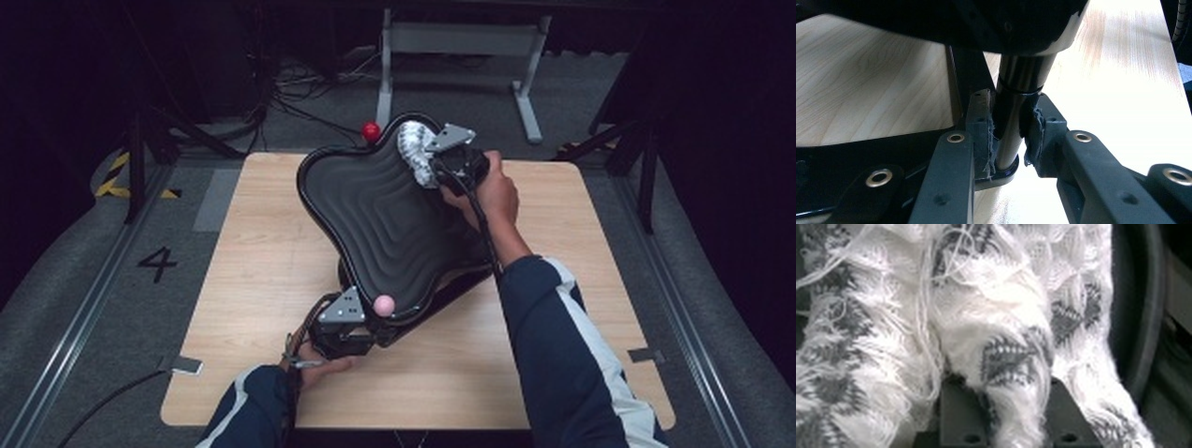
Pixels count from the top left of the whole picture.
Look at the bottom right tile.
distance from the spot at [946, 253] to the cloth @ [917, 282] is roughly 0.009 m
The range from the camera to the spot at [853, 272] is 0.097 m.
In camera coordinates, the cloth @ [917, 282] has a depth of 0.099 m.
